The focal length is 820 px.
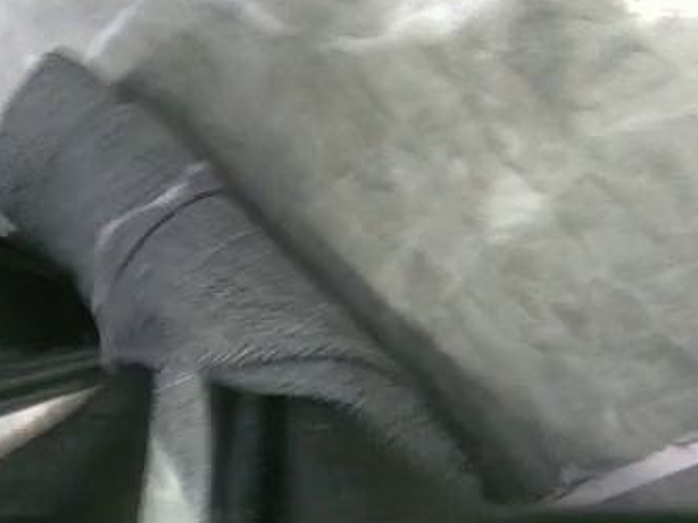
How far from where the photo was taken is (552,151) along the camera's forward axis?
0.346ft

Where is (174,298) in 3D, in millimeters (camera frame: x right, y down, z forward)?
(-30, 6, 137)

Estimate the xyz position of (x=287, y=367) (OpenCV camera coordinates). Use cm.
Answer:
(-1.0, 1.6, 12.6)

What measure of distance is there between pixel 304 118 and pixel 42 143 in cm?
6.4

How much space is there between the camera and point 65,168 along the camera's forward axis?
6.32 inches

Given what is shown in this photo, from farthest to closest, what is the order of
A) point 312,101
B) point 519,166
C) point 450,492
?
point 312,101 > point 519,166 > point 450,492

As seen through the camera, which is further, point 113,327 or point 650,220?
point 113,327

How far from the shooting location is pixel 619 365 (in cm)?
10.9

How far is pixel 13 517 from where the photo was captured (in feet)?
0.284

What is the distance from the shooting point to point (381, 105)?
0.404 ft

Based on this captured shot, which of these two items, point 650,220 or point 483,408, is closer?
point 650,220

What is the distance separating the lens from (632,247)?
10.2 centimetres

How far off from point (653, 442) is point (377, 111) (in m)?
0.059

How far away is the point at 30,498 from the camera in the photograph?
0.092m

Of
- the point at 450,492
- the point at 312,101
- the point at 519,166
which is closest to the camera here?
the point at 450,492

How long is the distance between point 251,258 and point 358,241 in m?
0.018

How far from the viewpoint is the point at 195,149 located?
0.521 ft

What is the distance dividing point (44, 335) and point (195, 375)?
0.035 meters

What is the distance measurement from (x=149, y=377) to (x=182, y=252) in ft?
0.076

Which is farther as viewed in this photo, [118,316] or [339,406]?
[118,316]

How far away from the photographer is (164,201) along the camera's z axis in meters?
0.147

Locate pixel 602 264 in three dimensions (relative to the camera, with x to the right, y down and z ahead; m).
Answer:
(0.031, 0.000, 0.106)

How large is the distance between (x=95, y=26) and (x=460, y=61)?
0.324 ft
